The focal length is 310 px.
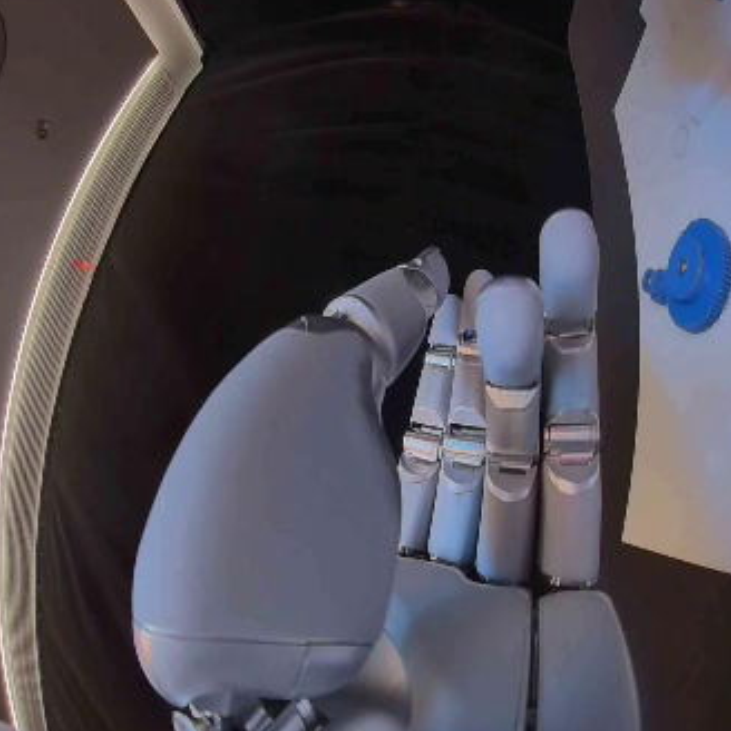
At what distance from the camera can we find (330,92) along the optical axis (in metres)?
0.84

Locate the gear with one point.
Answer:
(687, 270)

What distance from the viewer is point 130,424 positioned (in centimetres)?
77.8

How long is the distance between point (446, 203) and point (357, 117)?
37.1 centimetres

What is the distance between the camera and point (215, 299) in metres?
0.79

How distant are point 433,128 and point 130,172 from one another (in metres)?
1.21

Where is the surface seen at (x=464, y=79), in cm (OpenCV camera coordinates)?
(30.0, -70.9, 75.1)

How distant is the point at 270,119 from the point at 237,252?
1.380ft

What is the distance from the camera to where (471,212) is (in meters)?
0.68

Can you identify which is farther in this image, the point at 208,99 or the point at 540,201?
the point at 208,99

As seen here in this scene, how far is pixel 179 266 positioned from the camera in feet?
2.76

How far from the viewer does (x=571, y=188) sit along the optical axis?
2.045 feet

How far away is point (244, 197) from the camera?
833 mm

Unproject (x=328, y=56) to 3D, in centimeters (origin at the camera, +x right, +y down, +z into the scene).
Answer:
(-13.5, -89.1, 88.2)

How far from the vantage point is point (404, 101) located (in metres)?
0.78

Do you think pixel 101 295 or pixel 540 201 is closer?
pixel 540 201
